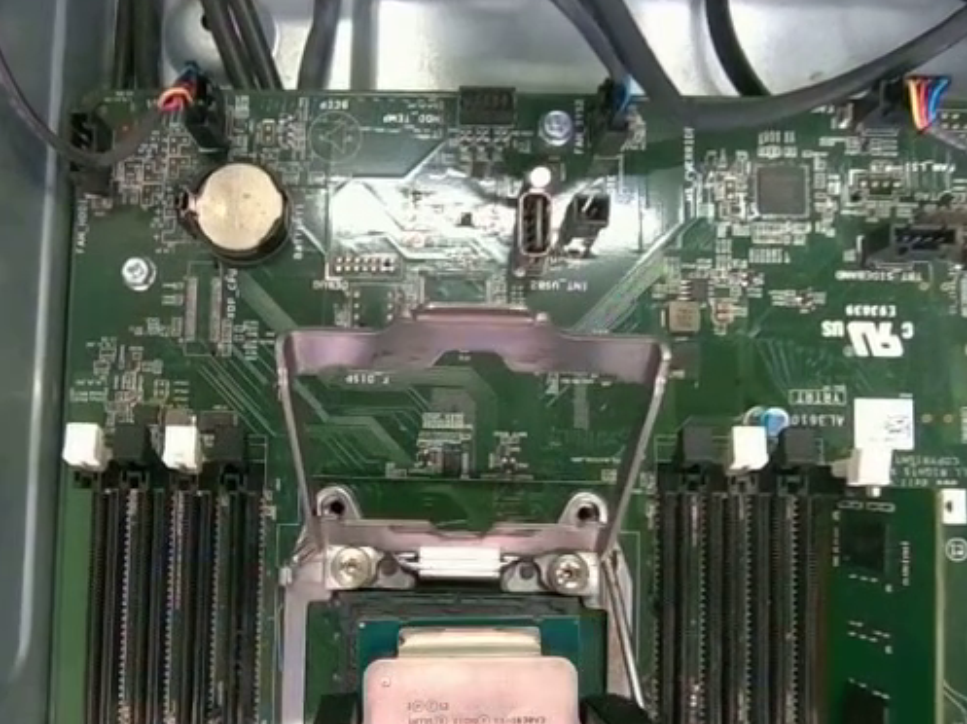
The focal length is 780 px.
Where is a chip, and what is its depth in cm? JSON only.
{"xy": [783, 183], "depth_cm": 17.5}
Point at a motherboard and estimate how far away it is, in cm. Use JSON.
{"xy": [829, 281], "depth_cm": 17.3}
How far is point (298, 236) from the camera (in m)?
0.176
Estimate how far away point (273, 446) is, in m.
0.173
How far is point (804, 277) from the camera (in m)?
0.174
